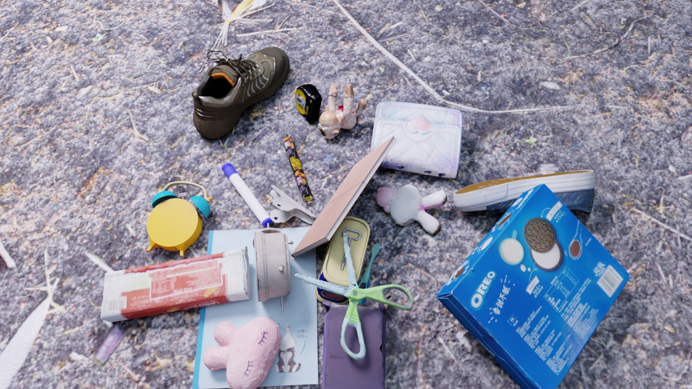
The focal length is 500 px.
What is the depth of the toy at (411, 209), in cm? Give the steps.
Edge pixels: (377, 189), (443, 204)
True size across the line of sight ≈ 11.4 cm
Apparent size = √((443 - 377)² + (204 - 189)²) = 68 px
Depth = focal length · true size / apparent size = 500 · 11.4 / 68 = 83.8 cm
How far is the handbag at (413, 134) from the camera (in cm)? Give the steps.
Edge pixels: (372, 132), (460, 145)
True size across the line of sight ≈ 16.0 cm
Apparent size = √((460 - 372)² + (145 - 132)²) = 89 px
Depth = focal length · true size / apparent size = 500 · 16.0 / 89 = 89.9 cm
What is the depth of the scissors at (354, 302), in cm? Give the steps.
Edge pixels: (295, 275), (365, 343)
True size across the line of sight ≈ 13.3 cm
Apparent size = √((365 - 295)² + (343 - 275)²) = 98 px
Depth = focal length · true size / apparent size = 500 · 13.3 / 98 = 67.9 cm
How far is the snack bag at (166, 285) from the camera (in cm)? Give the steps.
Edge pixels: (102, 298), (249, 274)
True size across the line of sight ≈ 22.9 cm
Apparent size = √((249 - 102)² + (298 - 274)²) = 149 px
Depth = focal length · true size / apparent size = 500 · 22.9 / 149 = 76.8 cm
